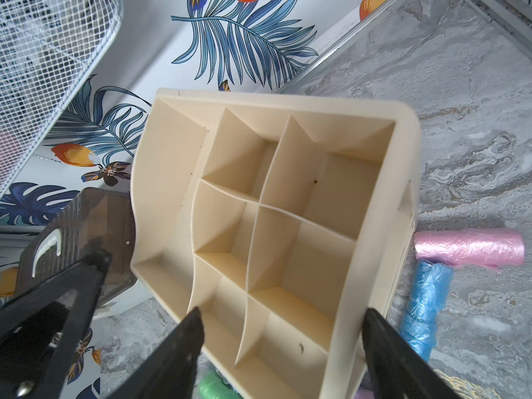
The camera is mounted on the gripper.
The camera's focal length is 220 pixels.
Out of the blue roll at pixel x=432, y=276 and the beige organizer at pixel x=275, y=185, which is farther from where the gripper's fingertips are?
A) the blue roll B) the beige organizer
A

Hey, the place where the pink roll at pixel x=490, y=248 is: how would the blue roll at pixel x=432, y=276 have to move to get there, in the camera's left/right, up/down and forward/back?
A) 5.6 cm to the right, then 3.5 cm down, then 1.6 cm back B) 5.6 cm to the left, then 3.5 cm down, then 1.6 cm back C) 5.6 cm to the left, then 3.5 cm up, then 1.6 cm back D) 5.6 cm to the right, then 3.5 cm up, then 1.6 cm back
D

